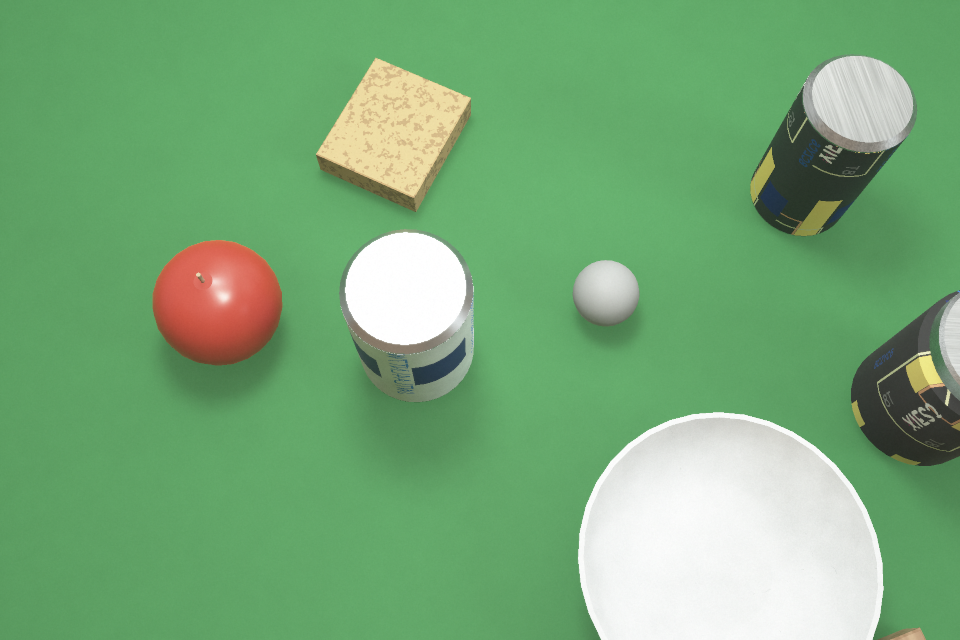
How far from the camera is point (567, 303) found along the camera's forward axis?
2.096 ft

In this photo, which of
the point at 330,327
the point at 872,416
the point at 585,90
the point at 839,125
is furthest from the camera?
the point at 585,90

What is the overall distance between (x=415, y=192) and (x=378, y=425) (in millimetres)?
157

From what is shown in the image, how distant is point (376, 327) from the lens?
0.516 meters

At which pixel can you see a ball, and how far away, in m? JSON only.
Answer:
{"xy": [606, 293], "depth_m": 0.597}

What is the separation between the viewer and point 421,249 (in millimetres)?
532

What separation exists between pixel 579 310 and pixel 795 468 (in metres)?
0.162

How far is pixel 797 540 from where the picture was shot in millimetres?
577

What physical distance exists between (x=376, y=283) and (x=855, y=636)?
12.97 inches

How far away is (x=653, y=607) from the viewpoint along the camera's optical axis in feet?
1.865

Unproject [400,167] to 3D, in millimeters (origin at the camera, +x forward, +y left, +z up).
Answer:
(647, 54, 103)

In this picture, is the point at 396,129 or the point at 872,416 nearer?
the point at 872,416

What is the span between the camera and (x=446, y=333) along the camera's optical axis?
1.695ft

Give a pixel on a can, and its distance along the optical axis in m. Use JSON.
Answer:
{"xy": [832, 143], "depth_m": 0.547}

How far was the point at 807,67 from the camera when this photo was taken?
702 mm

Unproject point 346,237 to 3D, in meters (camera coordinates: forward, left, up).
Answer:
(0.654, 0.091, 0.056)

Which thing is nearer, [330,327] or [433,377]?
[433,377]

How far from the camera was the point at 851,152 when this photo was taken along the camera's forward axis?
54.7 centimetres

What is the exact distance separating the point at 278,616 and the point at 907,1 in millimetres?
627
